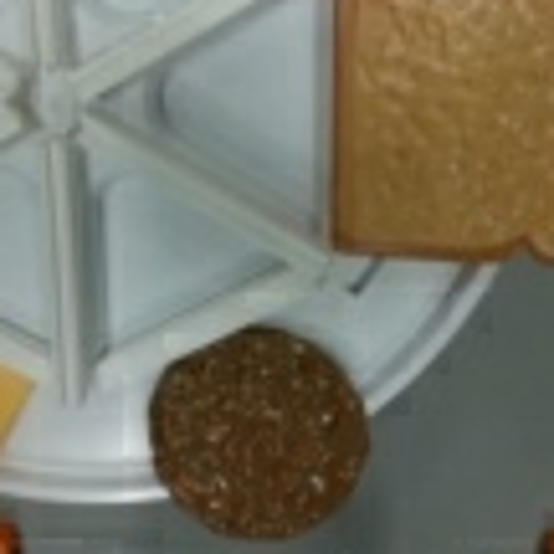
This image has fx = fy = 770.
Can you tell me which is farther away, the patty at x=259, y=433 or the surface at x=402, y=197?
Probably the patty at x=259, y=433.
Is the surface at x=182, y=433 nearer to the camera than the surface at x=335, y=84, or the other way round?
That's the surface at x=335, y=84.
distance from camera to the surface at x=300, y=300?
Maybe 24.2 cm.
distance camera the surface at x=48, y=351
It's roughly 24.7 cm from the lens.
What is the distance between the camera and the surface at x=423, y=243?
About 22.0 cm.
